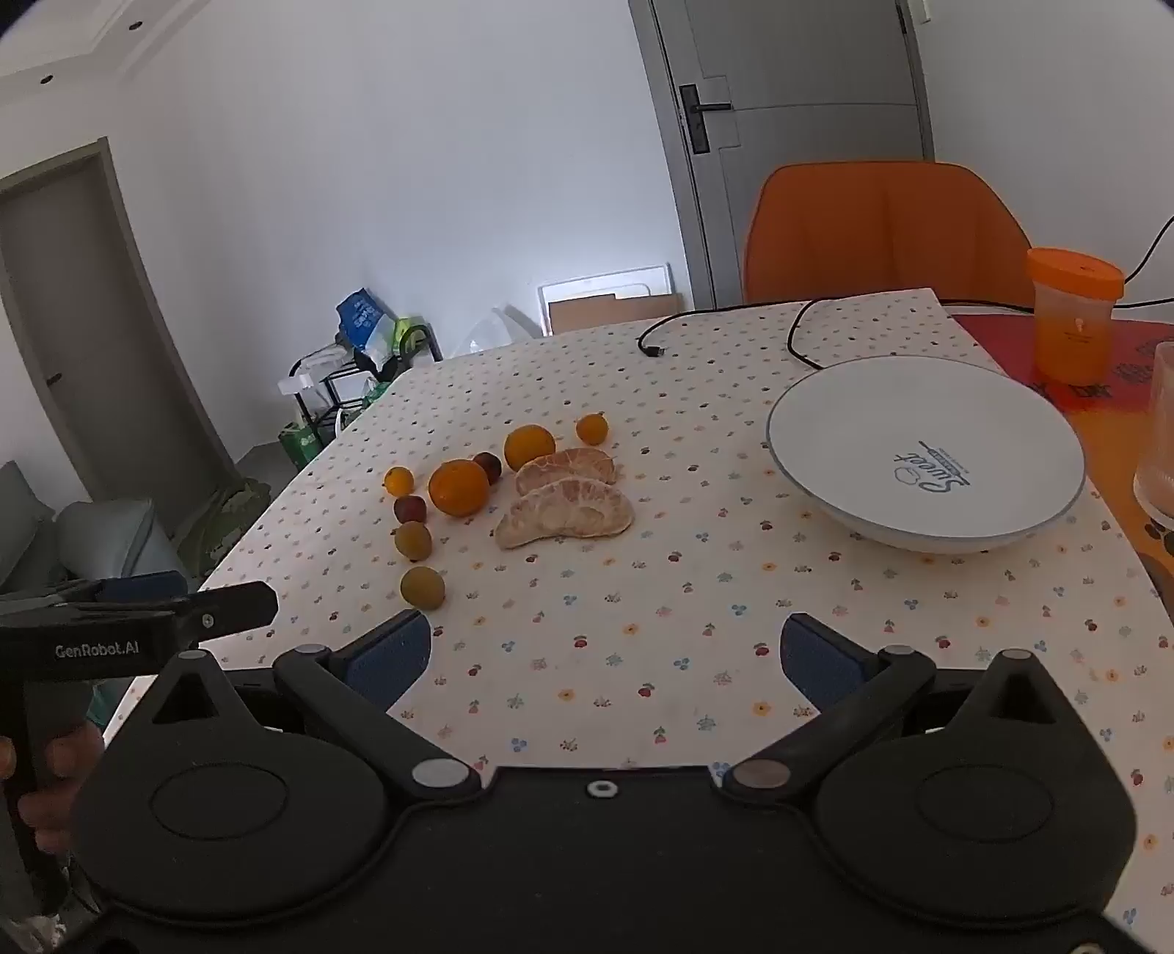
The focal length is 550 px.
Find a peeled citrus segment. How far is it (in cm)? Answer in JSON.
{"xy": [572, 505], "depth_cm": 34.7}
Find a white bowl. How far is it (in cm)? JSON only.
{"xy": [927, 455], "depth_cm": 31.8}
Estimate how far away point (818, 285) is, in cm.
71.3
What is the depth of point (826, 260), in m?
0.708
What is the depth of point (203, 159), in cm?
161.1
